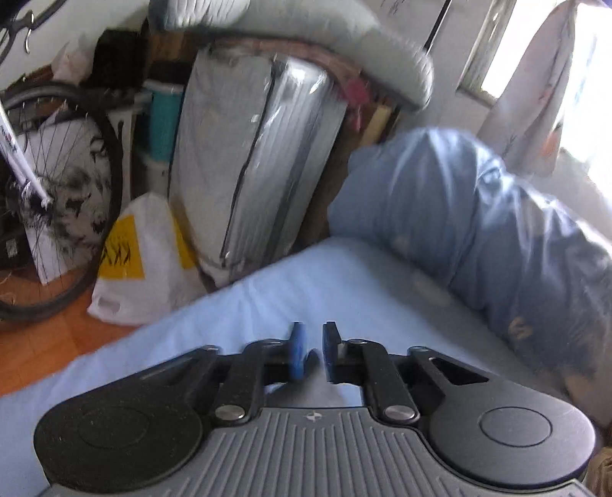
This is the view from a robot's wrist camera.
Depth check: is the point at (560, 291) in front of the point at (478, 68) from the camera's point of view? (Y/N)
Y
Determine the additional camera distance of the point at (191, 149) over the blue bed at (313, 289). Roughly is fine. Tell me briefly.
Around 0.28 m deeper.
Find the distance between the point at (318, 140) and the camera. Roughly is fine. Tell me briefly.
About 0.72 m from the camera.
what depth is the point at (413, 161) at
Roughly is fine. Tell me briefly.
About 0.53 m.
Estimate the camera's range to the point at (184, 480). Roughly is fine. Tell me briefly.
Looks like 0.04 m.
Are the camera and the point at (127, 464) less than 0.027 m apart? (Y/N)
N
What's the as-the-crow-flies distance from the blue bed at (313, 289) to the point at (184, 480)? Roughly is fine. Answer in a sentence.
My estimate is 0.38 m.
